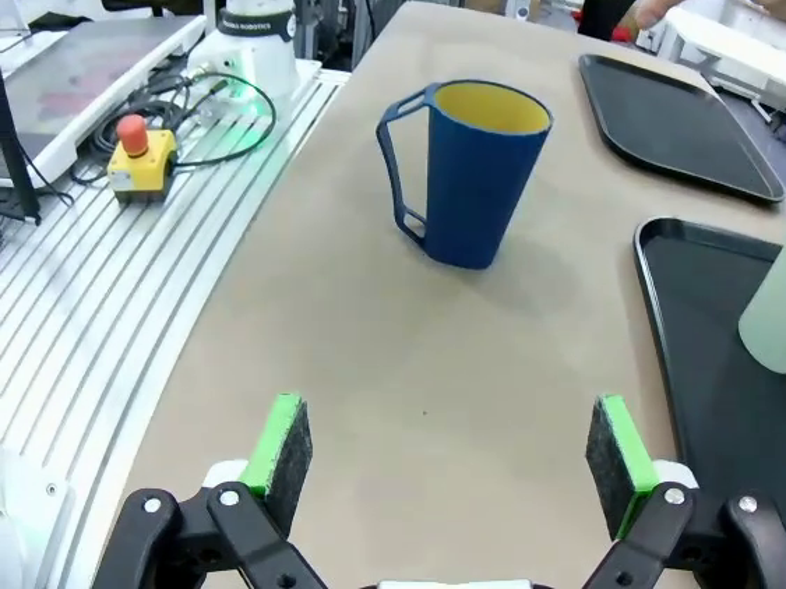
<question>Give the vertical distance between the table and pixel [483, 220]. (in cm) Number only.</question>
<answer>4.9</answer>
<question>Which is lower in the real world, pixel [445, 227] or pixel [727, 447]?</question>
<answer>pixel [727, 447]</answer>
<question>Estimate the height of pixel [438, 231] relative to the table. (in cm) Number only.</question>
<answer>3.0</answer>
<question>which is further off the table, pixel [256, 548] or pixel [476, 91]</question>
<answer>pixel [256, 548]</answer>
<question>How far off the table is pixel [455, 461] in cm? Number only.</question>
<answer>0.0</answer>
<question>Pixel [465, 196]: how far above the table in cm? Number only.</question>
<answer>6.8</answer>
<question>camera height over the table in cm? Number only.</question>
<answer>25.1</answer>
